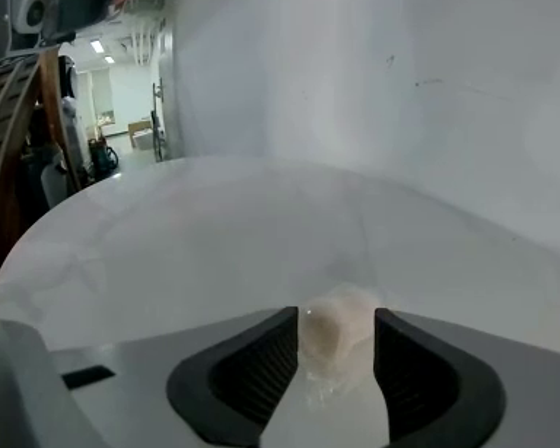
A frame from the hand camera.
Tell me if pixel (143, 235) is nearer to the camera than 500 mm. yes
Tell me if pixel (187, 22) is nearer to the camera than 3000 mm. yes
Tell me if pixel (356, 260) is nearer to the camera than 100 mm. no
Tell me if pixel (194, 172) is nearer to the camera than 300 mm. no
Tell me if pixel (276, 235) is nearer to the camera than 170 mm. no
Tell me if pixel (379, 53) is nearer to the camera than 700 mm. yes
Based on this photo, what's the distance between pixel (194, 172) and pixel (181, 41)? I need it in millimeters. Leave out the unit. 1846
